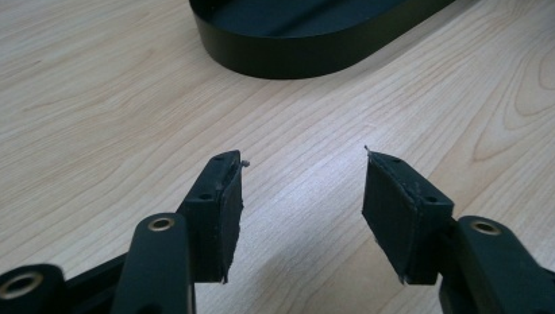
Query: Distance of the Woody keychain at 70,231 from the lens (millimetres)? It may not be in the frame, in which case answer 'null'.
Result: null
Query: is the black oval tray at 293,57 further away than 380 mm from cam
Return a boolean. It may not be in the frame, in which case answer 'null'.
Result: False
